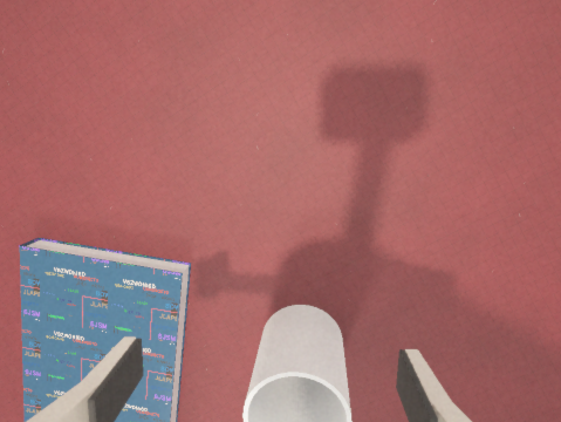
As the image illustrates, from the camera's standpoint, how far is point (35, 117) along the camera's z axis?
318 mm

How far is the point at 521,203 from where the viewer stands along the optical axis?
0.298 metres

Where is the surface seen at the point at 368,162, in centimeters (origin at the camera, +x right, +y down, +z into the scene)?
(6.9, -3.8, 30.2)

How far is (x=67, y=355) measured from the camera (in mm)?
343

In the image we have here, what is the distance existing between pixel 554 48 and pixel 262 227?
0.823 feet

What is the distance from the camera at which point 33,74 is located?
31.0 centimetres

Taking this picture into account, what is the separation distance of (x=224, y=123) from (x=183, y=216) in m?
0.086

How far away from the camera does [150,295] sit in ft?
1.053

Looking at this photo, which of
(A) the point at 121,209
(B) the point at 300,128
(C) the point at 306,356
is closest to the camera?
(C) the point at 306,356

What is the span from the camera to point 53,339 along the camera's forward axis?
1.116 feet

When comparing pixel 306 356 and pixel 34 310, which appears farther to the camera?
pixel 34 310

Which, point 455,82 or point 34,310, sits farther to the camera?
point 34,310

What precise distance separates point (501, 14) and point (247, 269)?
27.1 centimetres

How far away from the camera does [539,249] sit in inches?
12.02

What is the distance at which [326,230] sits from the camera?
0.318 metres

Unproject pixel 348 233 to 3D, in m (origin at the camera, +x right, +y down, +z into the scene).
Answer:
(0.056, 0.019, 0.317)

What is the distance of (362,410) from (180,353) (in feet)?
0.575
